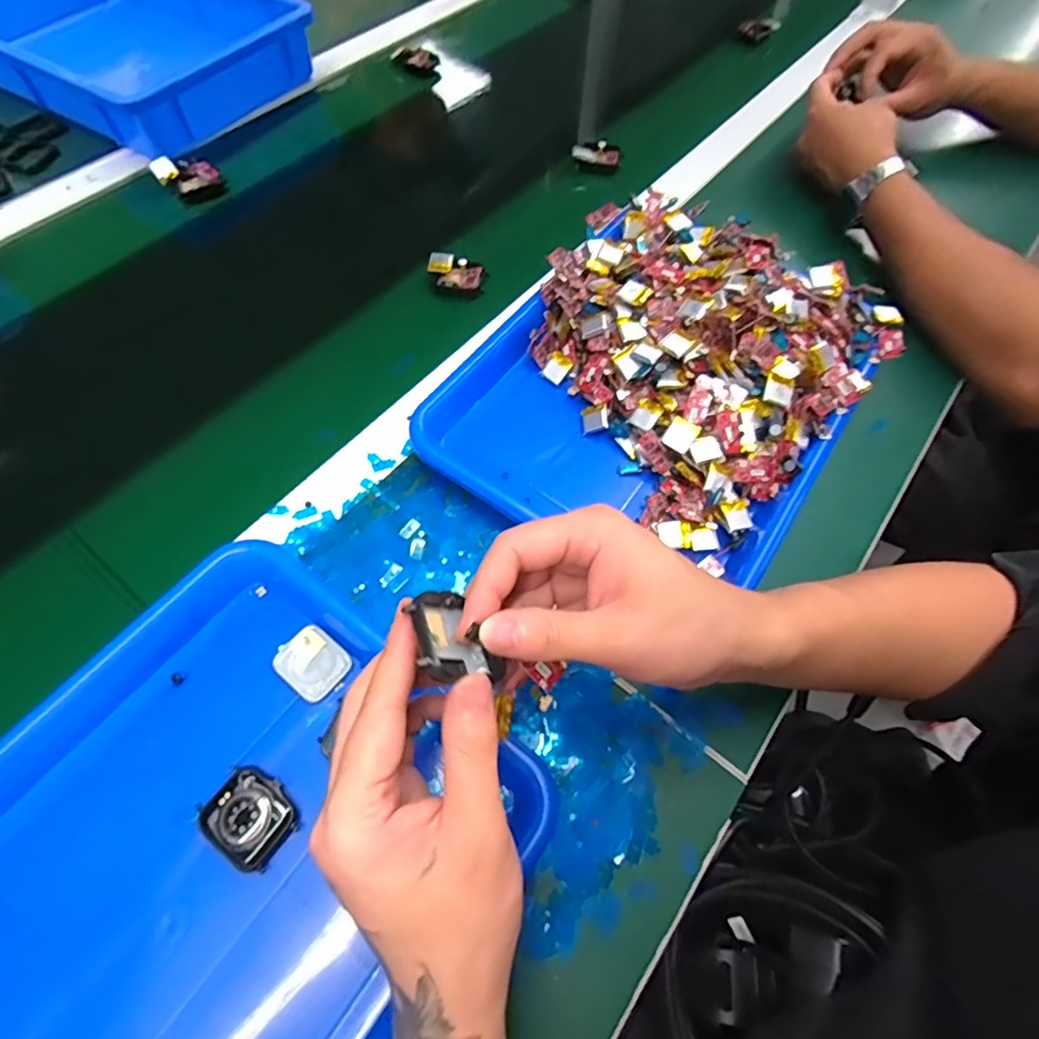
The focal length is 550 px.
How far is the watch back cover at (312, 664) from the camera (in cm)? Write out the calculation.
Edge pixels: (289, 640), (336, 687)
True size: about 3.9 cm
Apparent size = sqrt((336 - 289)^2 + (687 - 640)^2) = 66 px
Distance = focal length * true size / apparent size = 550 * 3.9 / 66 = 32.5 cm
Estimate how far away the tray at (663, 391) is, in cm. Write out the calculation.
Edge pixels: (698, 212), (507, 517)
True size: about 26.8 cm
Apparent size = sqrt((698 - 507)^2 + (517 - 212)^2) = 360 px
Distance = focal length * true size / apparent size = 550 * 26.8 / 360 = 40.9 cm
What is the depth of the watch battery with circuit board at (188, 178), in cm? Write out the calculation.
Edge pixels: (155, 179), (227, 184)
True size: about 7.0 cm
Apparent size = sqrt((227 - 155)^2 + (184 - 179)^2) = 72 px
Distance = focal length * true size / apparent size = 550 * 7.0 / 72 = 53.5 cm
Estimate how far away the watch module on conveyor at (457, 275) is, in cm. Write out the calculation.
Edge pixels: (427, 274), (487, 274)
True size: about 5.3 cm
Apparent size = 487 - 427 = 60 px
Distance = focal length * true size / apparent size = 550 * 5.3 / 60 = 48.6 cm
